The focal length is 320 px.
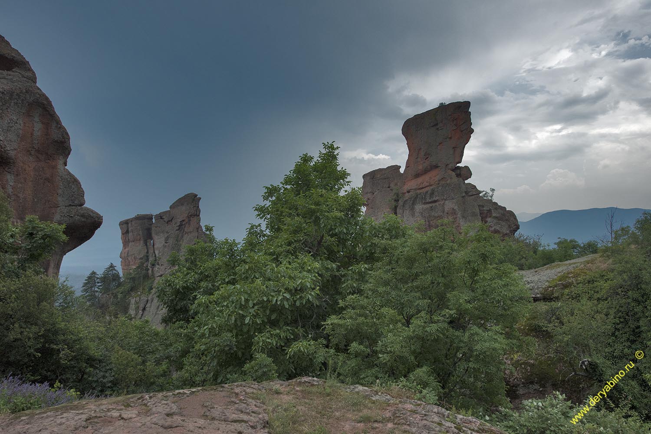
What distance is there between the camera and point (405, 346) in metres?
6.44

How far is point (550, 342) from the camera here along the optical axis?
14766 mm

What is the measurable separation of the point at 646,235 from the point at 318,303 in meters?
18.7

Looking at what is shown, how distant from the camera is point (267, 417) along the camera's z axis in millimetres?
4223

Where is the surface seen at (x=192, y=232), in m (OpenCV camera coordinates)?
(-27.50, 3.22, 65.69)

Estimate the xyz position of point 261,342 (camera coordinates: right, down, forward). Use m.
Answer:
(-1.43, 2.79, 7.07)

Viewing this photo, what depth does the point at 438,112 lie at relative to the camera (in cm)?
5056

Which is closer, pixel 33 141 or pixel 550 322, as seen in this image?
pixel 550 322

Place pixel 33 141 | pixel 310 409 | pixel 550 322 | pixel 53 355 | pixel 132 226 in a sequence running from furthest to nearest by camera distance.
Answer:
pixel 132 226, pixel 33 141, pixel 550 322, pixel 53 355, pixel 310 409

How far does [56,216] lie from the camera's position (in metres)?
19.6

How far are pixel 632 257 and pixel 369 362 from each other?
45.1 feet

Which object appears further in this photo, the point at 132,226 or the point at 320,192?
the point at 132,226

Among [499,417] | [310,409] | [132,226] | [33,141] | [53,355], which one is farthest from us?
[132,226]

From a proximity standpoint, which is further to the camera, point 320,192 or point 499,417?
point 320,192

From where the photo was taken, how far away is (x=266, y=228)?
44.4 ft

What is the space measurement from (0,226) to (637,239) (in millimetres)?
28036

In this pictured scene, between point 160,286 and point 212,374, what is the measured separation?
17.9ft

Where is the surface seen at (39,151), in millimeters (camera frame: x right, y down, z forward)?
(-17411, -4013, 19391)

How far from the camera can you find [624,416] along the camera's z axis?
10.9 metres

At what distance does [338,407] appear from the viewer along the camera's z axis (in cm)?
477

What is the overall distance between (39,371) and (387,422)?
36.1ft

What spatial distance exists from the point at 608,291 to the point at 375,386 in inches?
550

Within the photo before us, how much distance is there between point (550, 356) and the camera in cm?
1399
